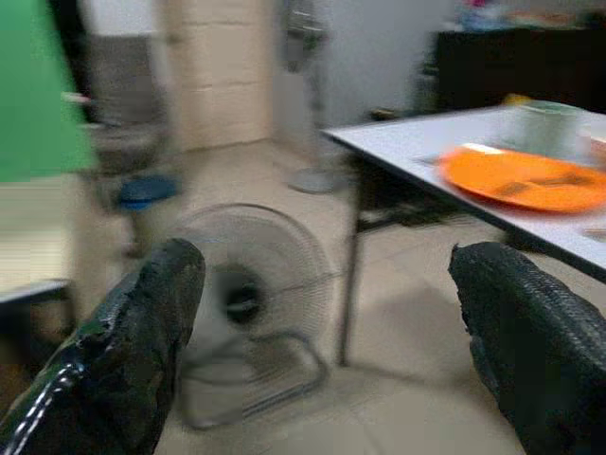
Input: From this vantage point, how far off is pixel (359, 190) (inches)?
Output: about 31.7 in
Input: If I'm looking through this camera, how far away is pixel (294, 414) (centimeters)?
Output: about 90.5 cm
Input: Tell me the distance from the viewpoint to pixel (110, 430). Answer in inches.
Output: about 2.4 in
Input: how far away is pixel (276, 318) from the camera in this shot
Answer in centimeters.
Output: about 103.0 cm
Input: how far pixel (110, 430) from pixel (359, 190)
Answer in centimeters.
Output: about 76.5 cm
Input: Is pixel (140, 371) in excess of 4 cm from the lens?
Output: yes
